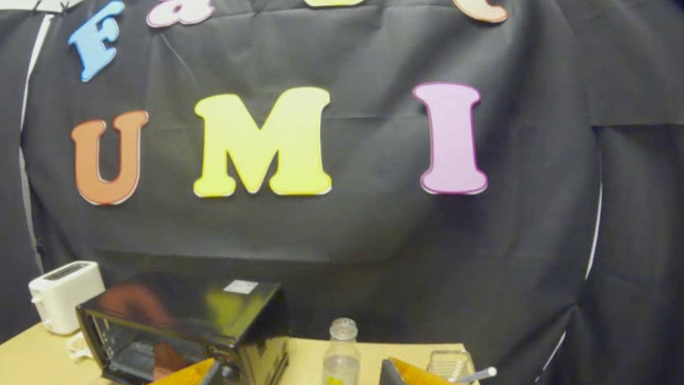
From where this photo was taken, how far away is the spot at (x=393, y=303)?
0.708 metres
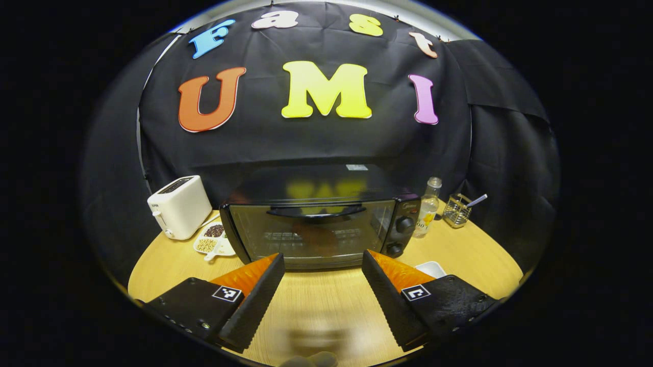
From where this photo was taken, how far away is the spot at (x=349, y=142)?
0.562 metres
